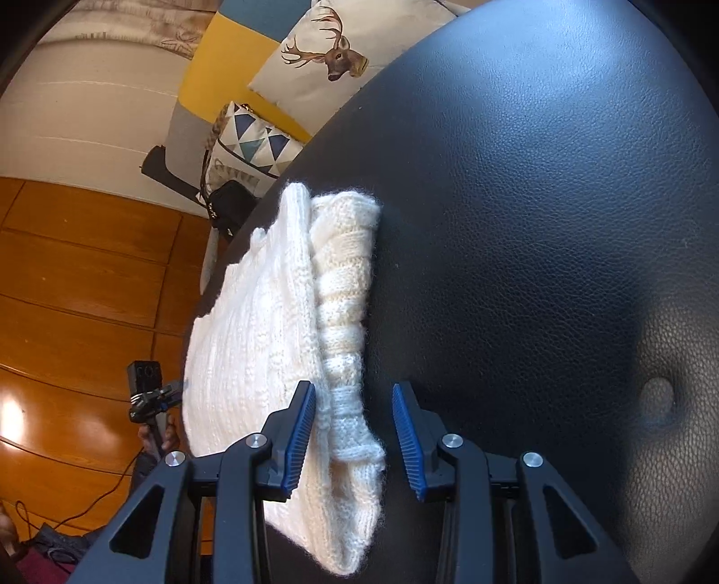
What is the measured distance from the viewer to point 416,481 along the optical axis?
7.0 centimetres

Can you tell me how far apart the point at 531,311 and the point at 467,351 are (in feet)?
0.10

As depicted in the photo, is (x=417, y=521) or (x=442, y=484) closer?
(x=442, y=484)

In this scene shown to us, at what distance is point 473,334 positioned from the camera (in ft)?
0.35

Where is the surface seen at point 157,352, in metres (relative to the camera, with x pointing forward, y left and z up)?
(1.142, 1.016, -0.212)

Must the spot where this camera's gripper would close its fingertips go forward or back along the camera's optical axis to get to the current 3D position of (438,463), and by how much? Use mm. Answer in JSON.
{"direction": "back", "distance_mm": 58}

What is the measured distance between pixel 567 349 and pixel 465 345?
4.4cm

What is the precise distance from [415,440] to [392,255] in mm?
103

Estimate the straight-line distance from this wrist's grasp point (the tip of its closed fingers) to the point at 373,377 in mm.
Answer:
20

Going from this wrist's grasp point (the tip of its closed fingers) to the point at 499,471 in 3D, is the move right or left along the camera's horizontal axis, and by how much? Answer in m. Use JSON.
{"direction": "right", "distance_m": 0.042}

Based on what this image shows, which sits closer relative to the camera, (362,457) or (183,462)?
(183,462)

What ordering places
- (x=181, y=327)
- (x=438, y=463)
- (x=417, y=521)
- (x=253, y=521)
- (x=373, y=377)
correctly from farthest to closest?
(x=181, y=327)
(x=373, y=377)
(x=417, y=521)
(x=438, y=463)
(x=253, y=521)

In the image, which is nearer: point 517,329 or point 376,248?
point 517,329

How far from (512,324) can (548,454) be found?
53 millimetres

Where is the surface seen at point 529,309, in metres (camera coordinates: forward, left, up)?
(0.090, -0.066, 0.001)

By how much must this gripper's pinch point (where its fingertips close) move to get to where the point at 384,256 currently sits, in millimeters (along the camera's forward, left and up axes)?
(29, -15, 68)

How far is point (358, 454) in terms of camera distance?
4.90 inches

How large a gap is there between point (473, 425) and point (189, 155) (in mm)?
1208

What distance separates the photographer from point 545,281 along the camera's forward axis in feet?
0.28

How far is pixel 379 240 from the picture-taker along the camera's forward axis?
0.537 feet

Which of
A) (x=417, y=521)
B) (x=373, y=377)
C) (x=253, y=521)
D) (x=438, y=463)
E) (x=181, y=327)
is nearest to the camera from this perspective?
(x=253, y=521)

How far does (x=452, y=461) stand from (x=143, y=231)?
1763 millimetres

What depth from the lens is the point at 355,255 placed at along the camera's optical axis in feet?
0.50

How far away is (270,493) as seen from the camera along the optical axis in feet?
0.21

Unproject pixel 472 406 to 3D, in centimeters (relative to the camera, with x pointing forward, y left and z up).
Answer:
(10.2, -4.8, -3.9)

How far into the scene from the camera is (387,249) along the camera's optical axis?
0.16 meters

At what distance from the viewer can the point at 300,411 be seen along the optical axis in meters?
0.10
